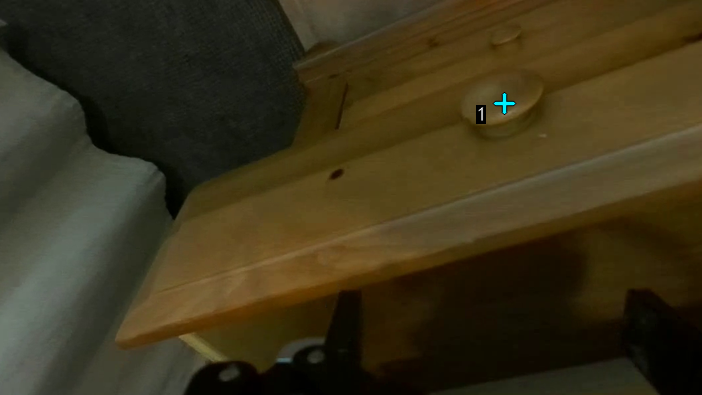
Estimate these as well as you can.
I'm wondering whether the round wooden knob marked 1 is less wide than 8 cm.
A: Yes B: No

A

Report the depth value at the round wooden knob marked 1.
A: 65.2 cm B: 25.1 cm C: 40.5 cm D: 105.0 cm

B

